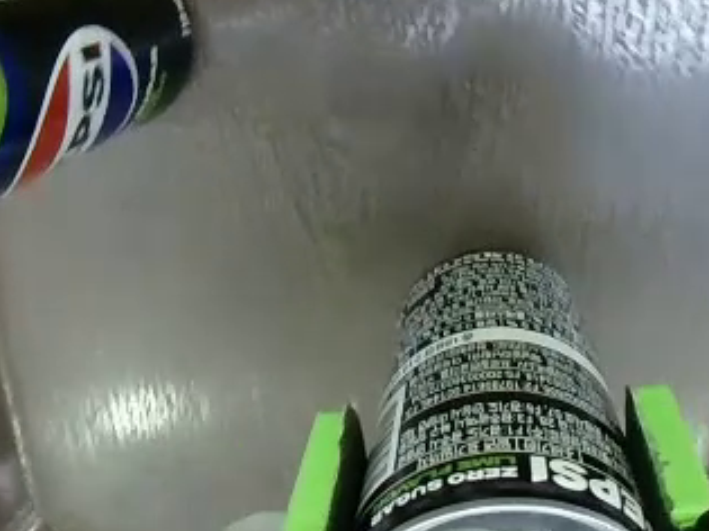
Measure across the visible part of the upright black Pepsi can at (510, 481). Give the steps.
Actual size ≈ 4.0 cm
Opposite edges: (365, 481), (633, 481)
Apparent size = 633 - 365 = 268 px
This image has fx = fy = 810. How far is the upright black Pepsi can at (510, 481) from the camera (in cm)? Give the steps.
Depth = focal length × actual size / apparent size = 810 × 4.0 / 268 = 12.1 cm
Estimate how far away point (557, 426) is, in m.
0.119
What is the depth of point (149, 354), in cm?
25.3
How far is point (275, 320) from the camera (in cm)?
24.6
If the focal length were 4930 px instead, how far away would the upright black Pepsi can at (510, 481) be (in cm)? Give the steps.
Depth = focal length × actual size / apparent size = 4930 × 4.0 / 268 = 73.6 cm
